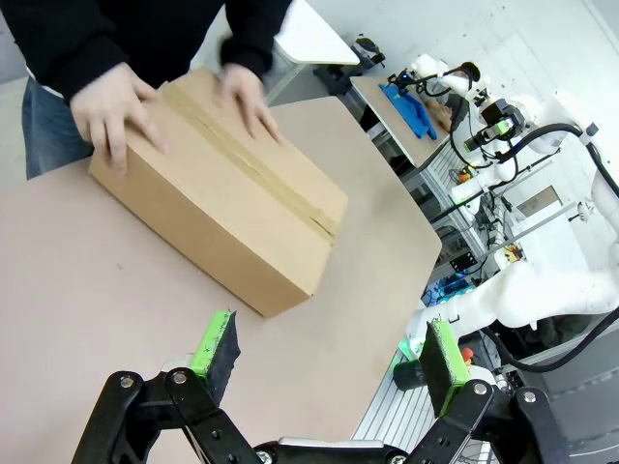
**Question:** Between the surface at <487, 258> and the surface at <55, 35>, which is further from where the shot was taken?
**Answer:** surface at <487, 258>

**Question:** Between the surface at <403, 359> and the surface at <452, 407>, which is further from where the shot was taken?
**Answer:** surface at <403, 359>

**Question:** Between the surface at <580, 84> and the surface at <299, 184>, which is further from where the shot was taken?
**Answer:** surface at <580, 84>

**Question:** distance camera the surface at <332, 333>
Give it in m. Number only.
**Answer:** 0.601

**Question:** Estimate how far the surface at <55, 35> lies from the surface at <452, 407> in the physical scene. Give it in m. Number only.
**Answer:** 0.478

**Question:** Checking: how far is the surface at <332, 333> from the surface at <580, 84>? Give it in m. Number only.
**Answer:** 3.057

